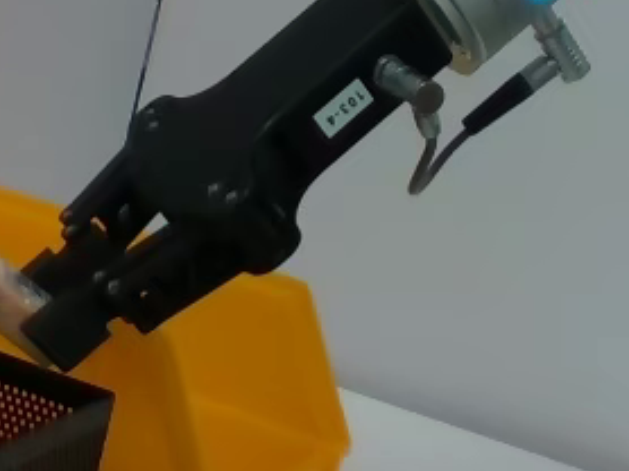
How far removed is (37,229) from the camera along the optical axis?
608mm

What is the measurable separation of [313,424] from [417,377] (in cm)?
32.4

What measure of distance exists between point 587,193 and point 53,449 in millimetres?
535

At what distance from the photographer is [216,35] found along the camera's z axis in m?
0.911

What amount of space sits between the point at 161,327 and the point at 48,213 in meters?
0.177

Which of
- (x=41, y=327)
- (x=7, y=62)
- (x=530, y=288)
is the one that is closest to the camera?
(x=41, y=327)

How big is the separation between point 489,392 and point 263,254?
0.497 meters

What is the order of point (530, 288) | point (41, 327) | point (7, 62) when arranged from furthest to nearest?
point (530, 288) → point (7, 62) → point (41, 327)

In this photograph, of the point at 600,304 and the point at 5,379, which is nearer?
the point at 5,379

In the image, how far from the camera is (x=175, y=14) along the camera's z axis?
917 mm

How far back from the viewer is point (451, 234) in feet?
2.890

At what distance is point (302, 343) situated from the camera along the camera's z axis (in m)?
0.575

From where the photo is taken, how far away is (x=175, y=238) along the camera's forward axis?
0.415 m

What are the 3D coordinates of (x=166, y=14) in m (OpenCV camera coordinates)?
(-0.100, -0.149, 0.918)

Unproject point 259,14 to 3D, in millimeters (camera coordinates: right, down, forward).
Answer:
(-37, -146, 901)

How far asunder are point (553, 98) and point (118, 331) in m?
0.467

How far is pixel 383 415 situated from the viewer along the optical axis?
858 millimetres

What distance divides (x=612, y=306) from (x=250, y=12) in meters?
0.299

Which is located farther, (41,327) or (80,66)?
(80,66)

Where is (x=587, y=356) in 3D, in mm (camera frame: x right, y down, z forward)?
(168, 74, 867)

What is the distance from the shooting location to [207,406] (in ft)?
1.933

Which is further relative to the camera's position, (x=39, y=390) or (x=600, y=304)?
(x=600, y=304)

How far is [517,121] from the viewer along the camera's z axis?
86.2 cm
